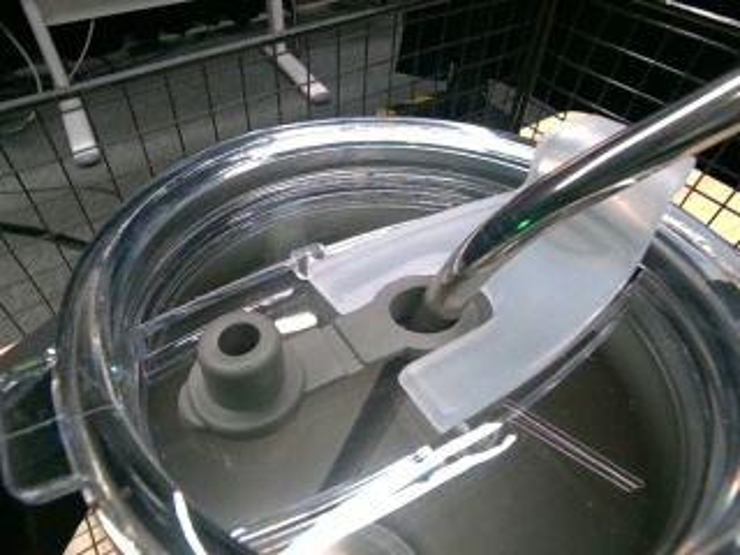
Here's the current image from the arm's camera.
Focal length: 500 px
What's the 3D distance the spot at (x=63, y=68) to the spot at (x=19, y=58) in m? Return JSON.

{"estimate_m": 0.14}

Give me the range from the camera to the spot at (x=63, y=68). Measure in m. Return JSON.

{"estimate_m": 1.66}

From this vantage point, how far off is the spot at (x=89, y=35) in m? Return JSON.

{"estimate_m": 1.62}

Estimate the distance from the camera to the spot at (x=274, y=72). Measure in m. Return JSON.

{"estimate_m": 1.84}

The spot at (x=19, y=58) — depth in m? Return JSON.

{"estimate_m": 1.55}

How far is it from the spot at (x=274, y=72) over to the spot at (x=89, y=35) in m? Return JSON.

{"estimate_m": 0.63}

